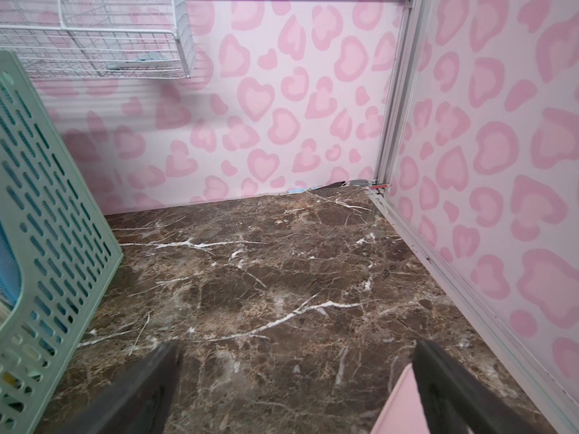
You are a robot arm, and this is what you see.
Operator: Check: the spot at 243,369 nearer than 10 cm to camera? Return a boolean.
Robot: False
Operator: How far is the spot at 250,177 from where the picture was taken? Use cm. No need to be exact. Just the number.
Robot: 58
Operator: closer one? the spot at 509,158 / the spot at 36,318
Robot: spot at 36,318
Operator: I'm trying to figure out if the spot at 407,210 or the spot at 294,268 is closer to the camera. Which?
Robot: spot at 294,268
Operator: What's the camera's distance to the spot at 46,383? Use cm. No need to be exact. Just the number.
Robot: 25
